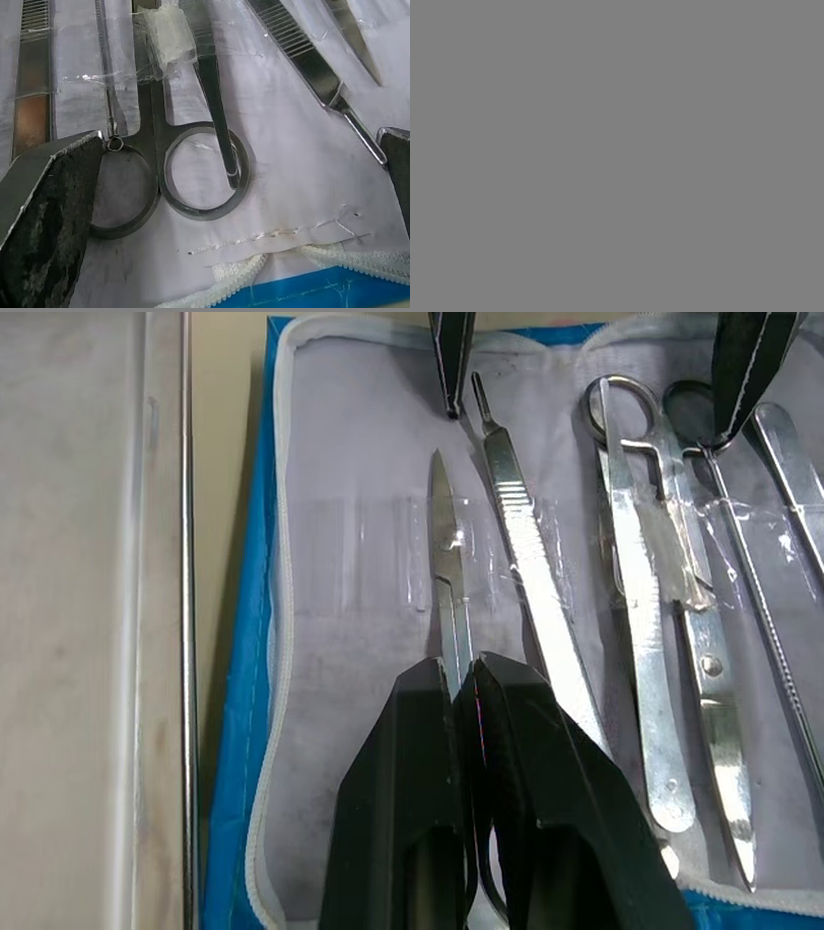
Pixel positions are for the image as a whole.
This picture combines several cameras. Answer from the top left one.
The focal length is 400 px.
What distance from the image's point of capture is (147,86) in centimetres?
11.3

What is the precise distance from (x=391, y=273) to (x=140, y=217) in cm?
5.6

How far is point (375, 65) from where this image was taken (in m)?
0.115

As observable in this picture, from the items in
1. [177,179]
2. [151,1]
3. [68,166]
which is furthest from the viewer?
[151,1]

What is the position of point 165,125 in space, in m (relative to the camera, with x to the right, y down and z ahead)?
(-0.011, -0.008, 0.108)

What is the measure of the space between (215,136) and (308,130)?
25 millimetres

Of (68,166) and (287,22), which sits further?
(287,22)

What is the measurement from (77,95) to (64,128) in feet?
0.037

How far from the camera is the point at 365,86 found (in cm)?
11.2

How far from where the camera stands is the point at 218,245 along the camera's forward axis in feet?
0.299

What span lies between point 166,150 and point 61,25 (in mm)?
62

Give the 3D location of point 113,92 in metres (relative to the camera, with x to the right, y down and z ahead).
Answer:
(-0.026, -0.018, 0.113)

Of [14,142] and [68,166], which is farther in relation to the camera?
[14,142]

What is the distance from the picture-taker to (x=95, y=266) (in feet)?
0.293

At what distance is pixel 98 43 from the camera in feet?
0.404

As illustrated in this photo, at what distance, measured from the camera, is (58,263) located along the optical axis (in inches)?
2.82

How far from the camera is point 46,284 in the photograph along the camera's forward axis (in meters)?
0.067
